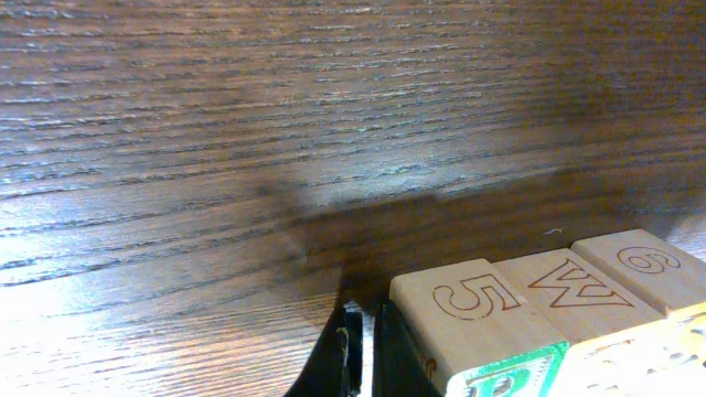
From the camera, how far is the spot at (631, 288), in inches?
3.7 inches
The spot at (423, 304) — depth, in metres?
0.085 metres
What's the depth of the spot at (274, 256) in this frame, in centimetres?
8.1 centimetres
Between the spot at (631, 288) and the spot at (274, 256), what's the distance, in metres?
0.094 metres
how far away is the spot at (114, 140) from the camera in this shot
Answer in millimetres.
61 millimetres
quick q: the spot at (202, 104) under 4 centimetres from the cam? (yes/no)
no
